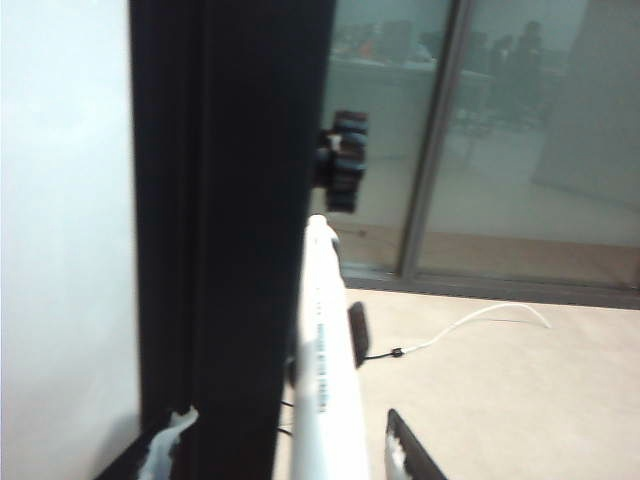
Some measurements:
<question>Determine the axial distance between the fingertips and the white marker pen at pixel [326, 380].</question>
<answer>Around 0.2 inches</answer>
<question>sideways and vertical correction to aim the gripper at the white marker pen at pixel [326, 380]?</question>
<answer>0.4 inches to the right, then 0.2 inches up</answer>
